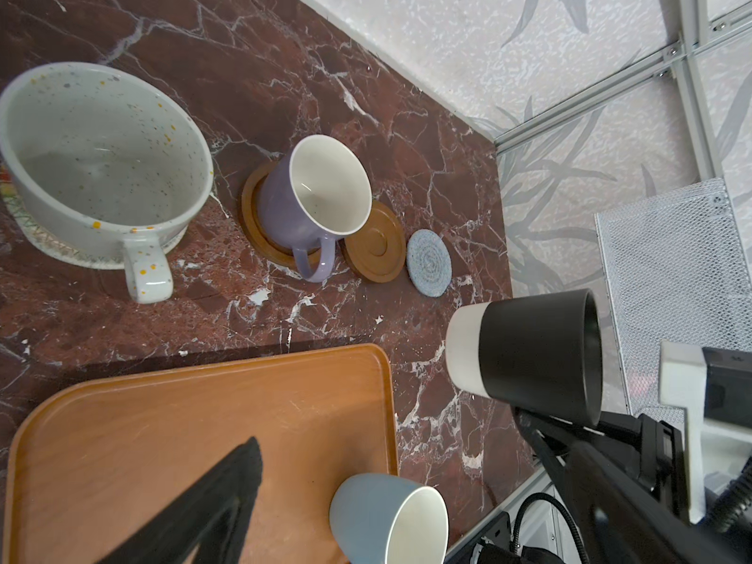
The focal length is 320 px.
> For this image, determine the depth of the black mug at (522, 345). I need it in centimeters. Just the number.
22.1
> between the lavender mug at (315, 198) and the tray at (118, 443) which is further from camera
lavender mug
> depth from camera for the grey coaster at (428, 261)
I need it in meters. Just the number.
0.513
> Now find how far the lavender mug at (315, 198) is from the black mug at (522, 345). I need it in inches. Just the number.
10.7
